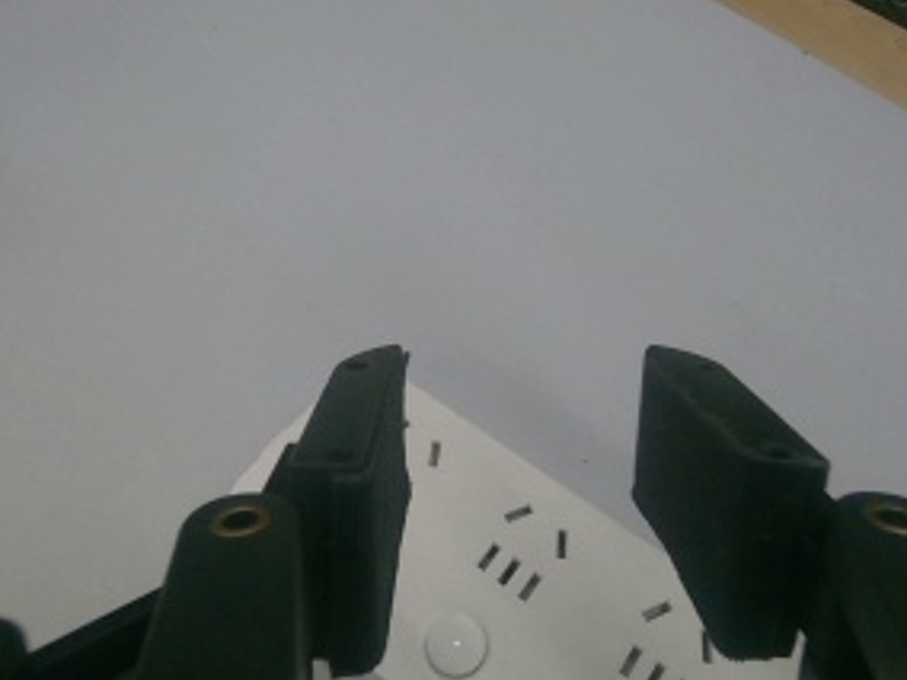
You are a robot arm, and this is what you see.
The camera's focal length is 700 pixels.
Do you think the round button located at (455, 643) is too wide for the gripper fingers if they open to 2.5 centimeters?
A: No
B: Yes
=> A
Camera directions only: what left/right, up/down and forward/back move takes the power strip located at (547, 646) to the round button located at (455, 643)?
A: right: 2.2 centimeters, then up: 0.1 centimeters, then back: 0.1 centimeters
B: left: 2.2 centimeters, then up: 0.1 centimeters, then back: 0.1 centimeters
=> B
